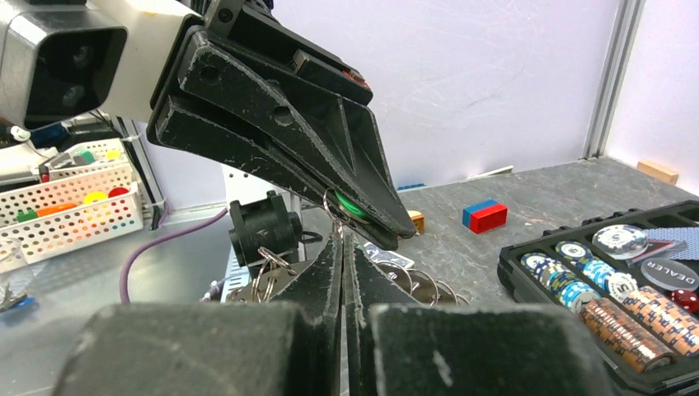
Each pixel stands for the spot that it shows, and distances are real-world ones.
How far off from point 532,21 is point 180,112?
782 mm

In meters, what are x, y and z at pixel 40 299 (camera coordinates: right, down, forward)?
(-0.483, 0.158, 0.555)

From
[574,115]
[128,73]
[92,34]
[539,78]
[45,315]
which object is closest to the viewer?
[92,34]

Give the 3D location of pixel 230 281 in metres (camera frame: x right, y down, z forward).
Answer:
(-0.182, 0.128, 0.551)

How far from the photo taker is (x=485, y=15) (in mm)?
691

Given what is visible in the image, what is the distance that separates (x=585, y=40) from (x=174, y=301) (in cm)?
92.4

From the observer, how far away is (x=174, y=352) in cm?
3.1

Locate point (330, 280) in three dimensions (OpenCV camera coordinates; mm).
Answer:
(-4, 21, 92)

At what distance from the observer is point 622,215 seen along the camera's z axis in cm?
50.1

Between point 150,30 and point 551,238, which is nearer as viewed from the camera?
point 150,30

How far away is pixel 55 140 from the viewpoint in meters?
1.167

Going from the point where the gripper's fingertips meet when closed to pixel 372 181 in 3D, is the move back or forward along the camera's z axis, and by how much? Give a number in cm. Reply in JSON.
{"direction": "forward", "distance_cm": 2.8}

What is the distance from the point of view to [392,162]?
0.813m

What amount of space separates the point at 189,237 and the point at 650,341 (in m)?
0.678

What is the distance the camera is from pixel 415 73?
725 mm

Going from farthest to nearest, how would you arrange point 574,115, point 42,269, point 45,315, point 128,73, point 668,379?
point 574,115
point 42,269
point 45,315
point 668,379
point 128,73

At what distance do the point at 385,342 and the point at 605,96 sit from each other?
980 mm

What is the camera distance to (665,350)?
12.23 inches

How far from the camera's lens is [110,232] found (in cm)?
68.3

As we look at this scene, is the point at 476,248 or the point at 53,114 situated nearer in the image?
the point at 53,114

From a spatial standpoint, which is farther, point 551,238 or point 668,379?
point 551,238

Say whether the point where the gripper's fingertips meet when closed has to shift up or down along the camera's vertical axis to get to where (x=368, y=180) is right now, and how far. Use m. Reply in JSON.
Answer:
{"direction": "up", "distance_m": 0.026}

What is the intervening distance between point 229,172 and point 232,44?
12.23 inches

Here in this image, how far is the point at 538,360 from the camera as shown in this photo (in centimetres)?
3.1

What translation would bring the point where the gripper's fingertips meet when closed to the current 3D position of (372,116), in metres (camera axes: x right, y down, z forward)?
(0.016, -0.063, 0.052)

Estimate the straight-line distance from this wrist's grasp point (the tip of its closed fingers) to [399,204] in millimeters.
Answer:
42

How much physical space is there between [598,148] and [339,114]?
35.48 inches
